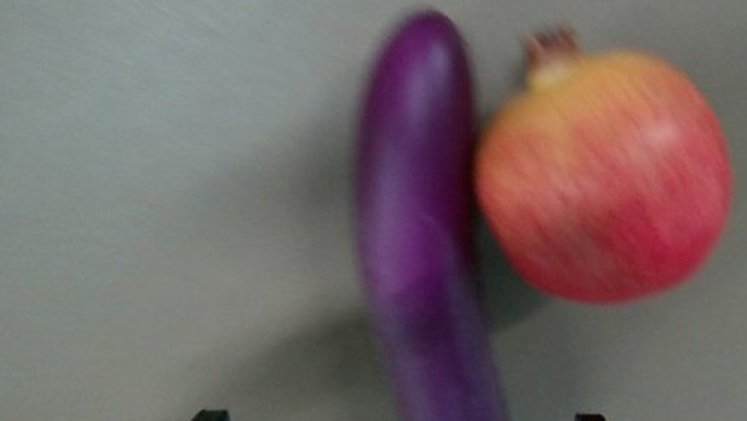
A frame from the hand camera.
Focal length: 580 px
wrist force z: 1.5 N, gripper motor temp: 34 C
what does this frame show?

A slightly blurry view of a long purple eggplant next to a red pomegranate on a plain grey surface, with two dark gripper tips at the bottom edge.

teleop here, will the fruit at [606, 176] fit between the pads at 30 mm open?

No.

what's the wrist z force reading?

1.5 N

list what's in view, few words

eggplant, pomegranate, grey surface, dark gripper tips

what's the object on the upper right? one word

pomegranate

